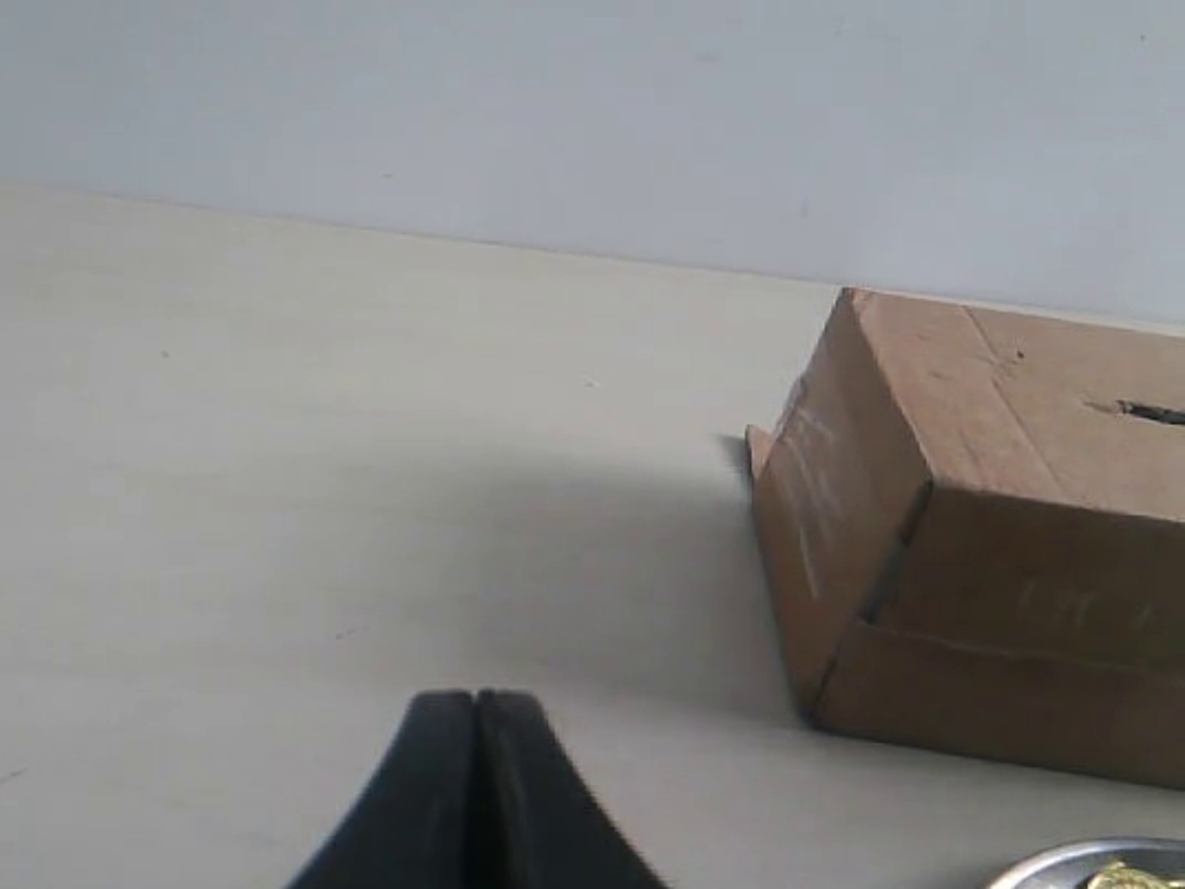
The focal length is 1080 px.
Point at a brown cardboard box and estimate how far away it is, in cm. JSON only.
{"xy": [971, 485], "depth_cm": 31.0}
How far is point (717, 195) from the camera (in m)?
0.656
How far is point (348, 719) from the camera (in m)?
0.348
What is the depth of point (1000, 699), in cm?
35.1
